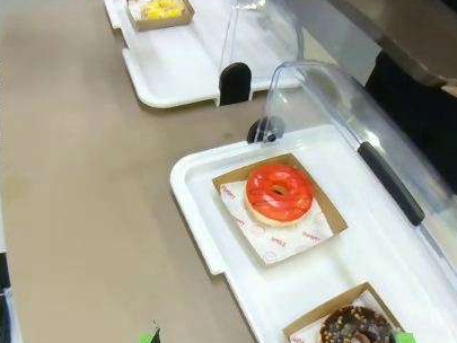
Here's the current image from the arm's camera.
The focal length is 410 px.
(1) Check whether the red glazed donut measures more than 4 cm from side to side. Reply YES or NO.
Solution: YES
(2) Which one is farther, camera-wise: the red glazed donut or the cardboard box at (142, 25)?
Solution: the cardboard box
(3) What is the direct line distance between the red glazed donut at (280, 196) and the cardboard box at (142, 25)? Answer in centimetres.
Solution: 49.6 cm
